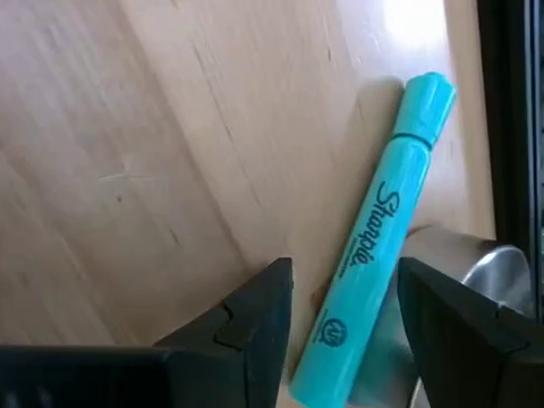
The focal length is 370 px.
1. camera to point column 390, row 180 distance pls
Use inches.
4.8 in
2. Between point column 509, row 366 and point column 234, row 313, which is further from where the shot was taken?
point column 234, row 313
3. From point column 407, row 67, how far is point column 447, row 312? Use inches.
3.9 in
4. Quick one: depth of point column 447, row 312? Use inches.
2.7 in
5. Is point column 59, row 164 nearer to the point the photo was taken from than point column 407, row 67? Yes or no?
yes
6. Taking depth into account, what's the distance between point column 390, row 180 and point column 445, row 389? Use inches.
2.8 in
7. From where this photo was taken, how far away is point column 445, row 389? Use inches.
2.6 in
